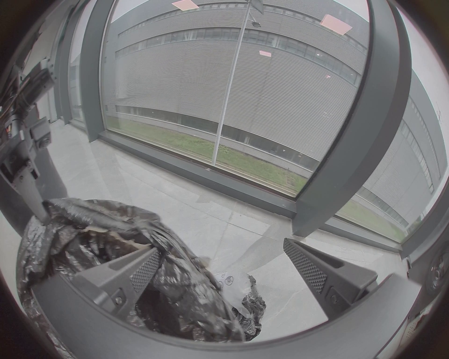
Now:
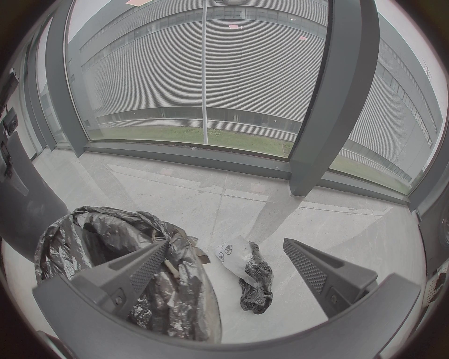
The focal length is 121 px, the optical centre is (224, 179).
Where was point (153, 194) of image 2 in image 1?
[159, 206]
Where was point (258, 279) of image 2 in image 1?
[252, 312]
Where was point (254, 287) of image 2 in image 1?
[246, 317]
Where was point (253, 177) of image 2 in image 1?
[260, 211]
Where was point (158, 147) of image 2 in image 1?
[172, 158]
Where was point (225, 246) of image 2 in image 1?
[226, 276]
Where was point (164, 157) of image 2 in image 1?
[177, 170]
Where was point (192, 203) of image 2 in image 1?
[197, 225]
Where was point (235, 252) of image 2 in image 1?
[236, 284]
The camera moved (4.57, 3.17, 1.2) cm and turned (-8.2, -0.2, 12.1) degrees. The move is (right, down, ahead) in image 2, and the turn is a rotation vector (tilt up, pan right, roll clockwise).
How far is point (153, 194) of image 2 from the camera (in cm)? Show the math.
Match in image 1: (159, 206)
Lens distortion: too large to triangulate
Depth ~ 39.9 cm
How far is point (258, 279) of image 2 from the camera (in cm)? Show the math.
Match in image 1: (252, 312)
Lens distortion: too large to triangulate
Depth ~ 20.2 cm
